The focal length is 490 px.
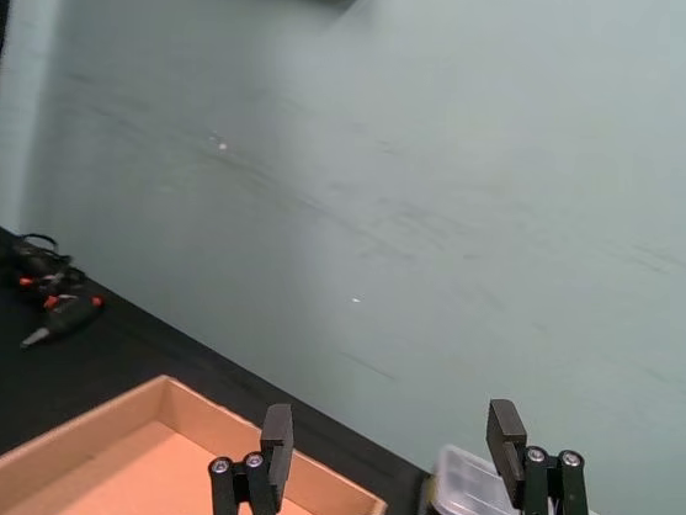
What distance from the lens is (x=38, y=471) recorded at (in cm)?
29.4

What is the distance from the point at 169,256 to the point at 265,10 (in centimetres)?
45.4

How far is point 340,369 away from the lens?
79.1 cm

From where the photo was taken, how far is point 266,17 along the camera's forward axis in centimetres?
77.7

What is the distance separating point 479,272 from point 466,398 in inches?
7.53

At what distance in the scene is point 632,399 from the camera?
64.1 cm

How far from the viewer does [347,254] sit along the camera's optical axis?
76.6cm

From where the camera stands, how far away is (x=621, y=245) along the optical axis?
62.8 cm

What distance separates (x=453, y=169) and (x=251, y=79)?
0.366m

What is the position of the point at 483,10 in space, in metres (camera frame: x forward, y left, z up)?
(0.658, -0.193, 0.341)

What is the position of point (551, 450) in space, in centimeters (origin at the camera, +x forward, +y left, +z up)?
(68.5, -29.8, -27.6)

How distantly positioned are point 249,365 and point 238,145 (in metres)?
0.378

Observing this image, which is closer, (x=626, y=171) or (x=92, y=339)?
(x=92, y=339)

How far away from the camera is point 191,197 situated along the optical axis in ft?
2.821

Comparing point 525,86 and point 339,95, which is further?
point 339,95

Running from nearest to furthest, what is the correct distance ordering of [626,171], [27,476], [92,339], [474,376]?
[27,476], [92,339], [626,171], [474,376]

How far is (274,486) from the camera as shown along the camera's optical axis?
5.18 inches

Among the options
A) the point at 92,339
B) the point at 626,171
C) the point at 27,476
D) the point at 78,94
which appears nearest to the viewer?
the point at 27,476

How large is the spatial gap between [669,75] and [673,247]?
0.704 ft

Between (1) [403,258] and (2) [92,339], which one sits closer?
(2) [92,339]

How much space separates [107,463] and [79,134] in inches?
31.01

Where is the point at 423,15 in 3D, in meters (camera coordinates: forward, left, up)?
(0.688, -0.115, 0.348)

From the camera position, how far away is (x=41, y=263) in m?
0.495
